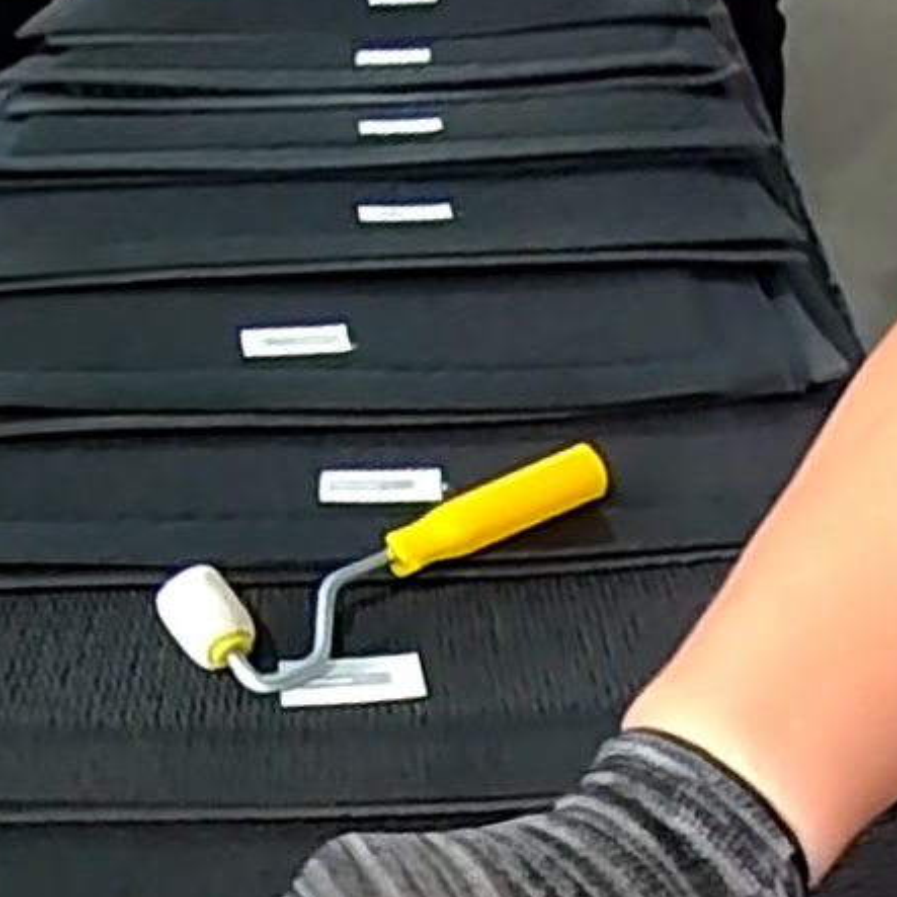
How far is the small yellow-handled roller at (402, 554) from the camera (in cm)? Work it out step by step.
Edges: (163, 628), (612, 483)
Physical span ≈ 17.6 cm
Span in pixels = √((612 - 163)² + (628 - 483)²) = 472 px
Focal length ≈ 1430 px
Distance from the camera = focal length · physical span / span in pixels = 1430 · 17.6 / 472 = 53.3 cm
